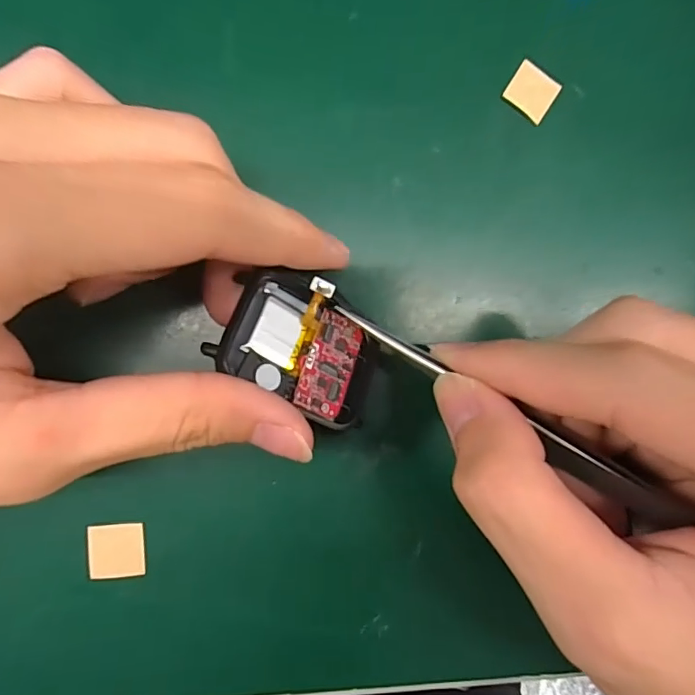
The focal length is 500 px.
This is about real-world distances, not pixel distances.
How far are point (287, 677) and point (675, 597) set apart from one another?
0.112m

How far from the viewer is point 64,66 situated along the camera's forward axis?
124 mm

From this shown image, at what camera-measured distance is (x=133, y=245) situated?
9.1 cm

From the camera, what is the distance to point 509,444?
0.371ft

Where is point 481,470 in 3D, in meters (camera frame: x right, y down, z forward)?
(0.030, 0.028, 0.112)

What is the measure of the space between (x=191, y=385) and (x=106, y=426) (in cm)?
1.9

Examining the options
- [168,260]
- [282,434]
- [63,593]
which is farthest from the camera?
[63,593]

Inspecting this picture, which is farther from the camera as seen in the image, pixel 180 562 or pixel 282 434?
pixel 180 562

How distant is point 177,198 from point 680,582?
12.8 centimetres

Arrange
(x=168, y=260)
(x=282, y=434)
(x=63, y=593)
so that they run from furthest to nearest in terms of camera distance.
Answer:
(x=63, y=593) > (x=282, y=434) > (x=168, y=260)

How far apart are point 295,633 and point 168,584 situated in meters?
0.042

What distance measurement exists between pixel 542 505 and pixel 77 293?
0.404 ft

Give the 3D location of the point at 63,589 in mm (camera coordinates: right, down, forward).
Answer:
(-81, 70, 143)

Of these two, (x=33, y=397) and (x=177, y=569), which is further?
(x=177, y=569)

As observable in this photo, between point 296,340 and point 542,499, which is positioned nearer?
point 542,499

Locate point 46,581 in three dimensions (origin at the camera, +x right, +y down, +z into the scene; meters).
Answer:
(-0.085, 0.066, 0.141)

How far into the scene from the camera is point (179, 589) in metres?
0.148

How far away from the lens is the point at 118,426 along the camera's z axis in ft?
0.354

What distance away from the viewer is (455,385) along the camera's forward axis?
0.130 metres

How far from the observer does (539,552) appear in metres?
0.107

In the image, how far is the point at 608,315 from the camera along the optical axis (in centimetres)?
12.1

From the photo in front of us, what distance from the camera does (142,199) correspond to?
8.9 centimetres

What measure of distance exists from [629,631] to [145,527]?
0.412 ft
